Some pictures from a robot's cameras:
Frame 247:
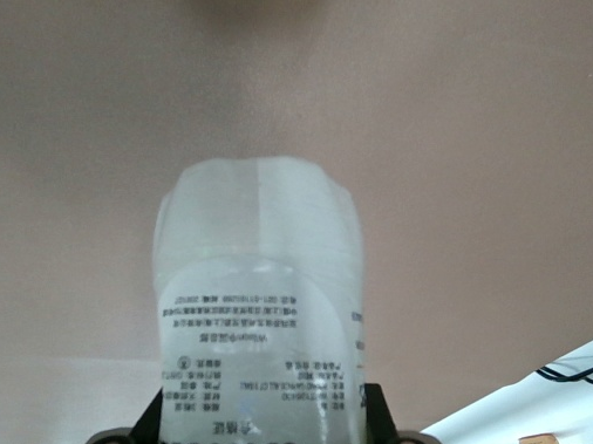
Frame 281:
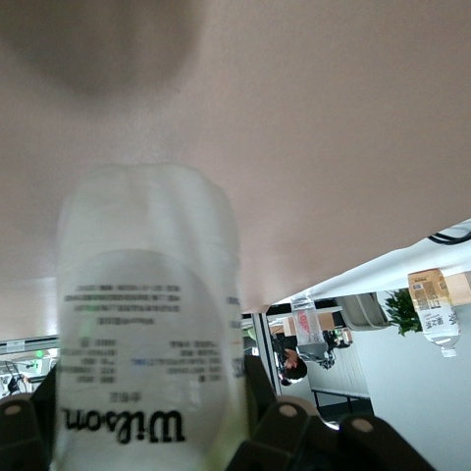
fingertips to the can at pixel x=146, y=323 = left: 0.2 cm, up: 4.0 cm, back: 4.1 cm
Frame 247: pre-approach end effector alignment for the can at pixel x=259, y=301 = left: 0.0 cm, up: 5.2 cm
